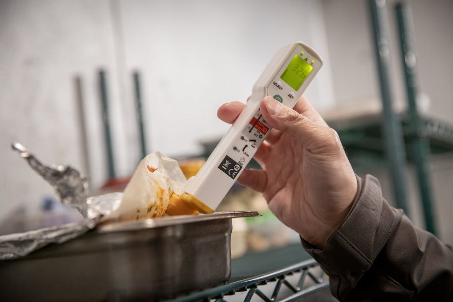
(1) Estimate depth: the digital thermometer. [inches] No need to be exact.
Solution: 24
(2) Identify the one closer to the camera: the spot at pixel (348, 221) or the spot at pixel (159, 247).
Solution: spot at pixel (159, 247)
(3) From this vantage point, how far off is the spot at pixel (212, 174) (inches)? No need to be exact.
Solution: 22
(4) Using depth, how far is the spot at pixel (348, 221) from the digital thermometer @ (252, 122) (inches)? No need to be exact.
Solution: 5
